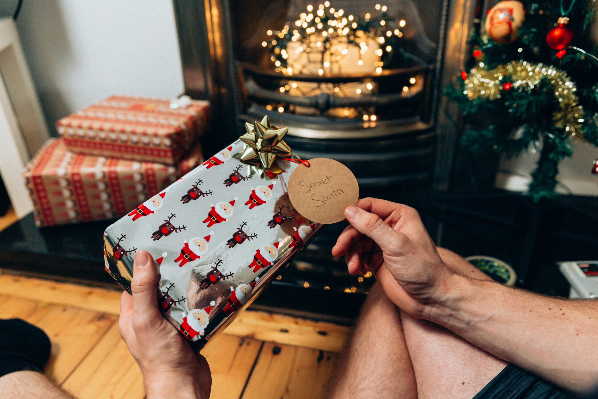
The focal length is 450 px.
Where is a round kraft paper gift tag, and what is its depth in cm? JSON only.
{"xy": [323, 190], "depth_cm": 41.9}
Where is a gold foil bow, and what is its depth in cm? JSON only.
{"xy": [264, 145], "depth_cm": 43.4}
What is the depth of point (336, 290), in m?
0.64
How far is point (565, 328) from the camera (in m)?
0.39
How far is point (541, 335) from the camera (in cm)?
38.5
